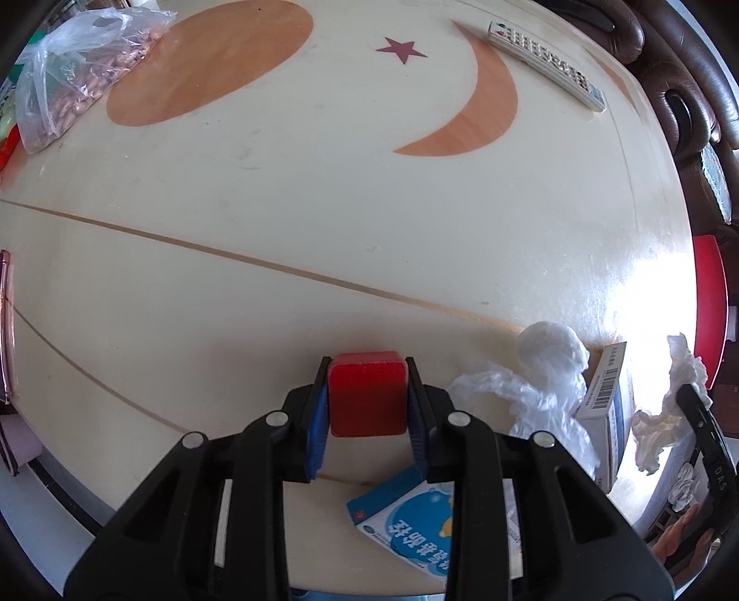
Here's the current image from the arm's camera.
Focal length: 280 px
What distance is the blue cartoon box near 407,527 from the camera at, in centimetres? 11 centimetres.
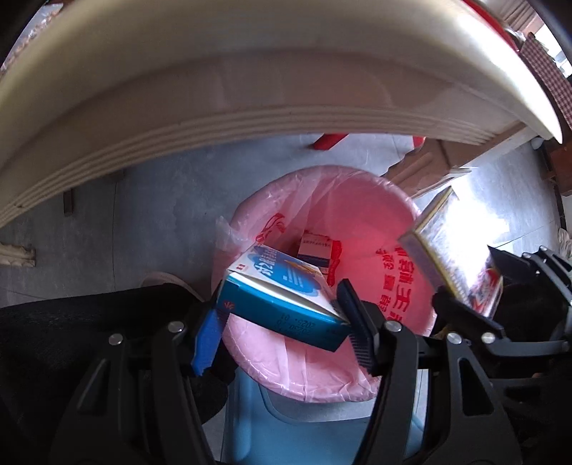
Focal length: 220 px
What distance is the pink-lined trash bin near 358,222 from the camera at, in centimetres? 32 centimetres.
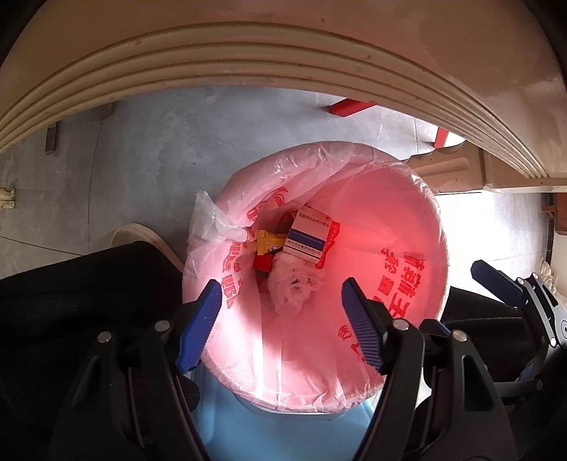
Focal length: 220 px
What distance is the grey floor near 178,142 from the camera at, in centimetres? 38 centimetres.
